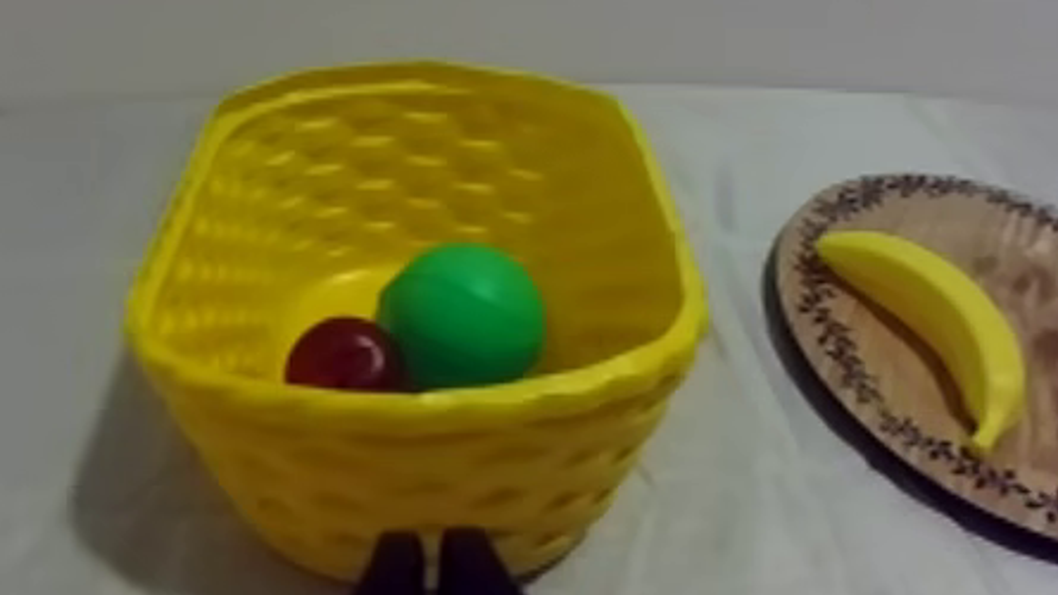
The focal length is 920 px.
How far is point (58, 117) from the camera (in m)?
0.674
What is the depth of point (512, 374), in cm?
37.6
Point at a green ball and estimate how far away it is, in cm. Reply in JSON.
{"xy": [460, 312], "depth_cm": 36.8}
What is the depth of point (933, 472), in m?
0.346
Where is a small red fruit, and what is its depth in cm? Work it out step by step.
Pixel: (345, 358)
Endpoints: (290, 349), (394, 356)
Apparent size = sqrt((394 - 290)**2 + (356 - 349)**2) = 104 px
True size ~ 4.1 cm
Distance from the camera = focal length * true size / apparent size = 920 * 4.1 / 104 = 36.3 cm
